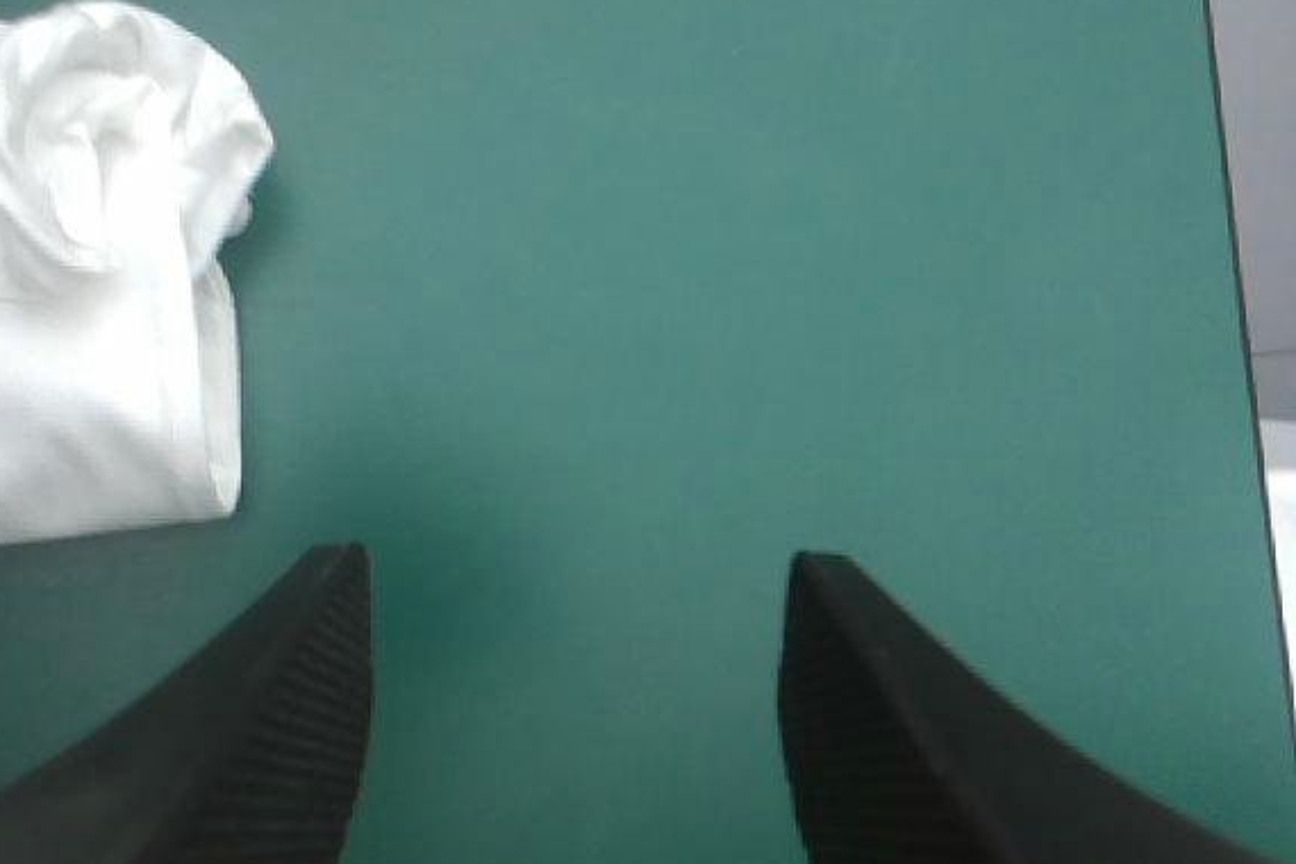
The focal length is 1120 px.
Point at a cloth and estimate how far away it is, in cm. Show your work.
Position in the image: (51, 169)
Opposite edges: (56, 7), (56, 535)
Size in pixels = 535 - 7 = 528 px
Real size: about 11.9 cm
Distance from the camera = focal length * real size / size in pixels = 1120 * 11.9 / 528 = 25.2 cm
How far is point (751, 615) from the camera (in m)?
0.303
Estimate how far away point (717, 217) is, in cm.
31.9
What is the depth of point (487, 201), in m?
0.309
